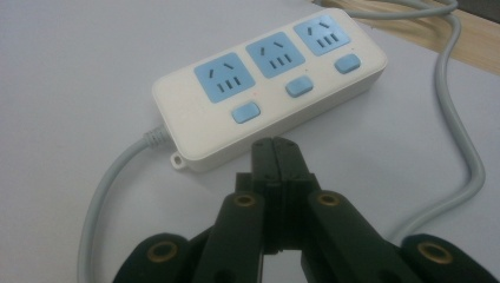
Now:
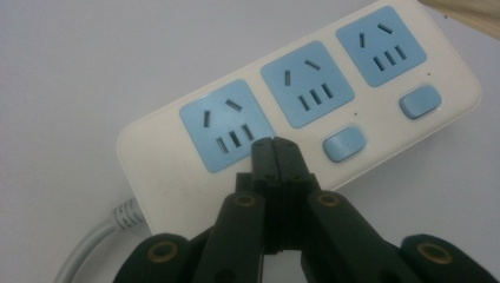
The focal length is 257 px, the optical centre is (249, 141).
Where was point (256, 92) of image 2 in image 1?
[243, 59]
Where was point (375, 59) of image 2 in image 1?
[318, 41]
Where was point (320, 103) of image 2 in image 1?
[283, 64]
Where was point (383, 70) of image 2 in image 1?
[323, 47]
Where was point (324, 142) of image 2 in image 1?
[286, 85]
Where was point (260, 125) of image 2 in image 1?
[245, 77]
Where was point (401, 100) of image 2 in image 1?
[335, 63]
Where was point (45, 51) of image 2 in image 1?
[101, 48]
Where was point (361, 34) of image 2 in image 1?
[309, 28]
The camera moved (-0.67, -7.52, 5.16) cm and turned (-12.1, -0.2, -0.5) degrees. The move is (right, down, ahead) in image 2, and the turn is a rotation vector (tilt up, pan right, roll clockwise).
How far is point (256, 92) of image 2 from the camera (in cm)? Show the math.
In image 1: (243, 59)
Lens distortion: small
With the camera's turn undone = (243, 59) rotated by (12.1, 0.2, 0.5) degrees = (244, -6)
Disparity in y = -6 − 92 = -98 px
Pixels from centre = -6 − 141 = -147 px
Depth = (focal length × move down − pixels from centre × move ahead) ÷ disparity = (257 × (-7.52) − (-147) × 5.16) ÷ (-98) = (-1932.64 − (-758.52)) ÷ (-98) = -1174.12 ÷ (-98) = 12.0 cm
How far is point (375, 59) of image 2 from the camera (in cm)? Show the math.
In image 1: (318, 41)
Lens distortion: small
With the camera's turn undone = (318, 41) rotated by (12.1, 0.2, 0.5) degrees = (328, -28)
Disparity in y = -28 − 59 = -87 px
Pixels from centre = -28 − 141 = -169 px
Depth = (focal length × move down − pixels from centre × move ahead) ÷ disparity = (257 × (-7.52) − (-169) × 5.16) ÷ (-87) = (-1932.64 − (-872.04)) ÷ (-87) = -1060.6 ÷ (-87) = 12.2 cm
